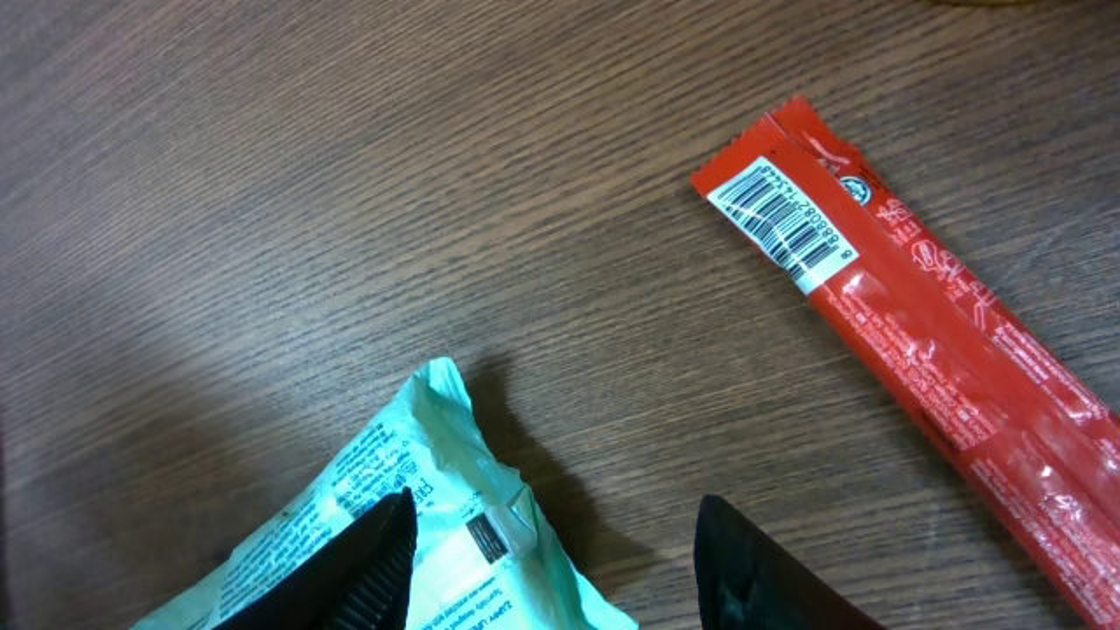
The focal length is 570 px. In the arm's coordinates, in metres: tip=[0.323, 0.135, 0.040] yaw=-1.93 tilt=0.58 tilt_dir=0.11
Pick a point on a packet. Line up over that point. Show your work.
Packet: at (1001, 405)
Spot straight below the gripper: (611, 467)
Error right in the picture: about 0.080 m
Error up in the picture: about 0.019 m
Picture right, in the arm's axes = (cos(yaw), sin(yaw)) = (cos(-1.93), sin(-1.93)) = (-0.352, -0.936)
Picture up, in the arm's axes = (-sin(yaw), cos(yaw)) = (0.936, -0.352)
Move = error right * picture right + error up * picture up = 0.080 * (-0.352, -0.936) + 0.019 * (0.936, -0.352) = (-0.010, -0.082) m
Goal = tip + move = (0.323, 0.135) + (-0.010, -0.082) = (0.313, 0.053) m
Length of the move = sqrt((-0.010)^2 + (-0.082)^2) = 0.083 m
Lined up before the move (within 0.02 m)? 0.083 >= 0.02, so no
